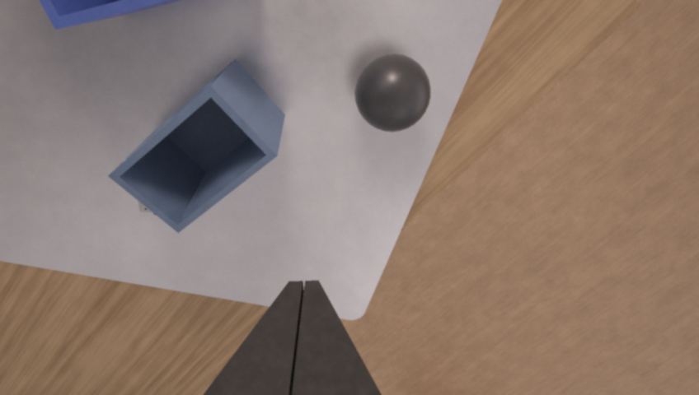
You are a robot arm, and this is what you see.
* **the ball at pixel [392, 92] vs the bin at pixel [204, 149] closest:** ball
* **nearest to cam (the point at [472, 262]|the point at [594, 347]):** point at [472, 262]
* **estimated depth of the point at [248, 18] (inches):** 11.6
* **the point at [420, 134] depth from viewpoint (inches):** 13.8
* **closest between the point at [592, 226] and the point at [45, 341]:** point at [45, 341]
* **d(the bin at pixel [204, 149], the ball at pixel [392, 92]) (inches):** 6.6
* **line length the point at [592, 226] to the point at [248, 18] (inches):** 52.6
* **spatial distance the point at [594, 347] to the point at [89, 113] (inches):** 72.9
